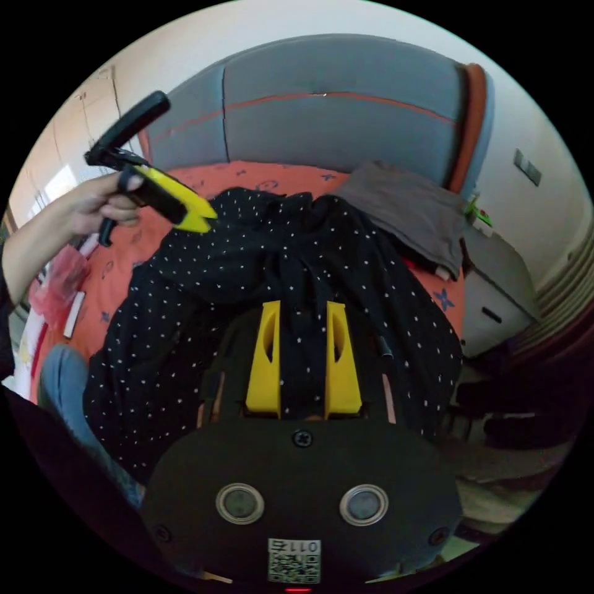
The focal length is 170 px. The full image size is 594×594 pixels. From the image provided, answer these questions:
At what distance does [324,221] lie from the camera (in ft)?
1.019

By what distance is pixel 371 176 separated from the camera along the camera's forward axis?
1.169 feet

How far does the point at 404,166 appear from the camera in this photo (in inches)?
15.88

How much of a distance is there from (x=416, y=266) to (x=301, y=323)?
258mm

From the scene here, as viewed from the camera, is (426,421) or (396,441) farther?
(426,421)

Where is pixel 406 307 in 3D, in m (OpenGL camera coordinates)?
(0.174, -0.007, -0.242)

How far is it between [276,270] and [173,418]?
28.9cm

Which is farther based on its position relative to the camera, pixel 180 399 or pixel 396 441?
pixel 180 399

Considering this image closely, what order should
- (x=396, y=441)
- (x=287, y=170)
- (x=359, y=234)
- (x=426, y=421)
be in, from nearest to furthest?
(x=396, y=441) < (x=426, y=421) < (x=359, y=234) < (x=287, y=170)

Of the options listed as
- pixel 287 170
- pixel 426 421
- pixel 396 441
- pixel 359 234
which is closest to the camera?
pixel 396 441

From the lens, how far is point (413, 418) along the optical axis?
169 millimetres

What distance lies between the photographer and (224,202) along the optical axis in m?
0.409

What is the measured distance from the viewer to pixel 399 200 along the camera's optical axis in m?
0.302

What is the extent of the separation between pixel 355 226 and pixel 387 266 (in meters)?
0.089

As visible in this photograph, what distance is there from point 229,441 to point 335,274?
263 millimetres

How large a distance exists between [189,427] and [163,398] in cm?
6.5

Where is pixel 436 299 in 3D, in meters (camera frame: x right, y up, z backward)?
(0.260, 0.008, -0.259)

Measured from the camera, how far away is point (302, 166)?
0.548 metres

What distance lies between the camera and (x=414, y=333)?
22.3 cm

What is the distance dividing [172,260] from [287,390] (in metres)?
0.364

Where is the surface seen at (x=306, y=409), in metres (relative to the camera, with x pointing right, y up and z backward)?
(0.012, -0.127, -0.185)

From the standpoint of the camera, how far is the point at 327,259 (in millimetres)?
290

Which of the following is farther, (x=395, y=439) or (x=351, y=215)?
(x=351, y=215)
